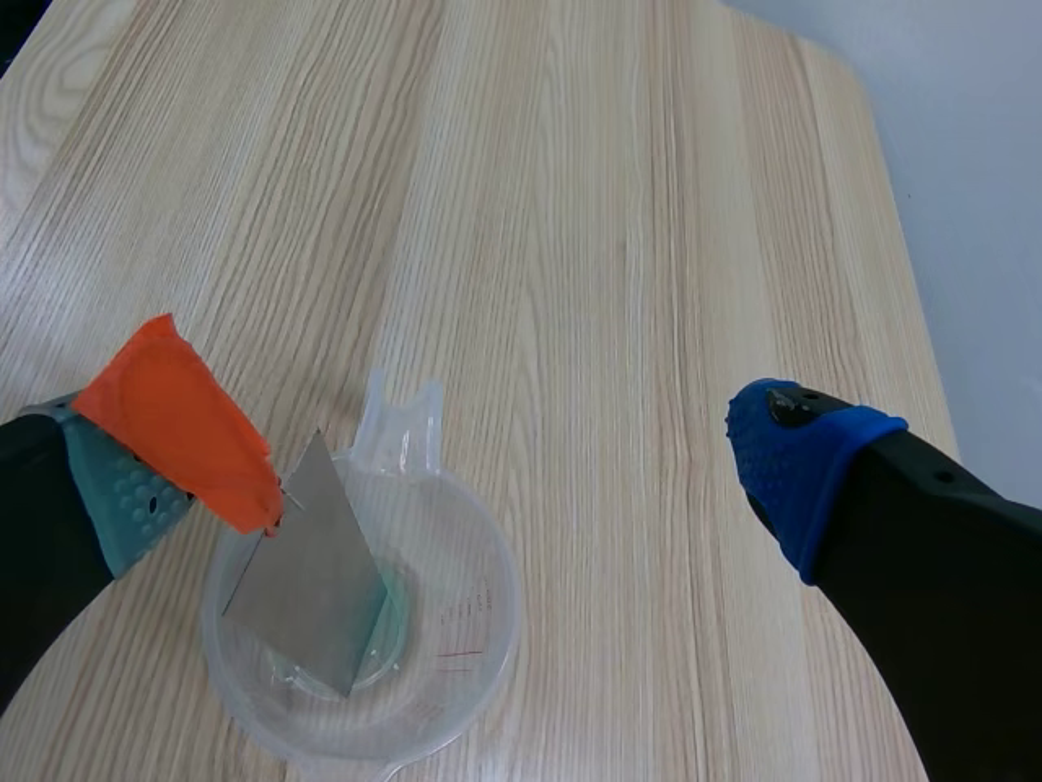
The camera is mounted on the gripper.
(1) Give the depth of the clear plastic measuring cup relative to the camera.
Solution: roughly 27.6 centimetres
